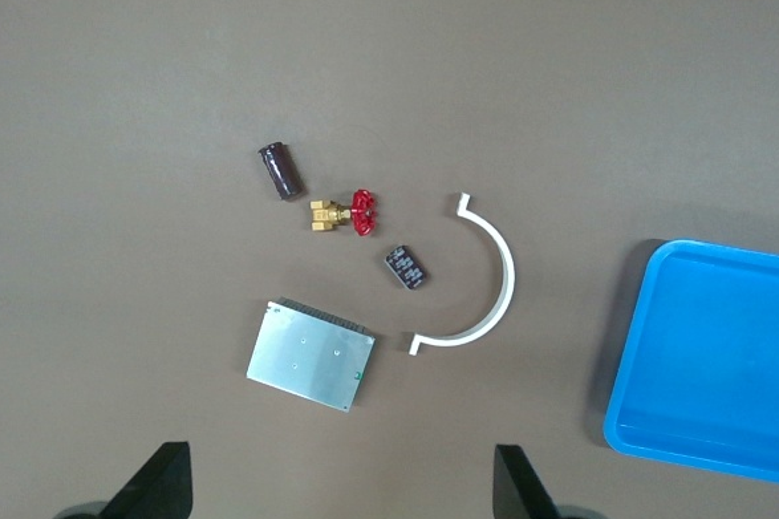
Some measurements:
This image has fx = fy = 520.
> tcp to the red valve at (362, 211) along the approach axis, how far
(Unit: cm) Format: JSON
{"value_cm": 41.3}
